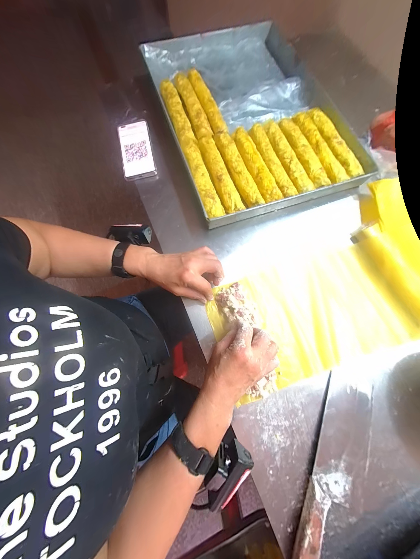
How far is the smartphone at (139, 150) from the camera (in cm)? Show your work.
Edges: (130, 123), (141, 178)
Actual span across the line of sight ≈ 13.6 cm
Apparent span = sqrt((141 - 130)^2 + (178 - 123)^2) = 56 px
Focal length ≈ 180 px
Depth = focal length * actual span / apparent span = 180 * 13.6 / 56 = 43.7 cm
